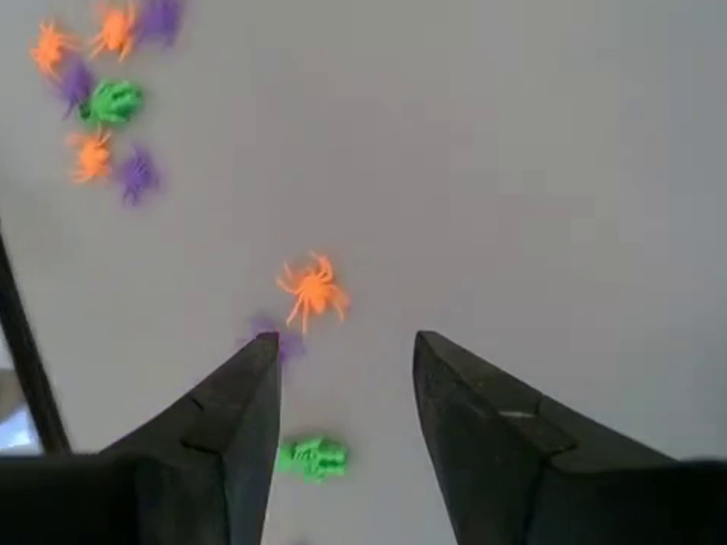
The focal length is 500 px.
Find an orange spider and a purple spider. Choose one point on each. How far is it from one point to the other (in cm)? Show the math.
Orange spider: pixel (56, 43), depth: about 24.1 cm
Purple spider: pixel (138, 174), depth: about 23.0 cm
Offset across the image: about 8.1 cm
Depth offset = 24.1 - 23.0 = 1.1 cm
Straight-line distance = sqrt(offset across the image^2 + depth offset^2) = sqrt(8.1^2 + 1.1^2) = 8.2 cm
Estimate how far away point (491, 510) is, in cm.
7.2
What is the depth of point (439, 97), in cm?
17.7
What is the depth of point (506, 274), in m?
0.171
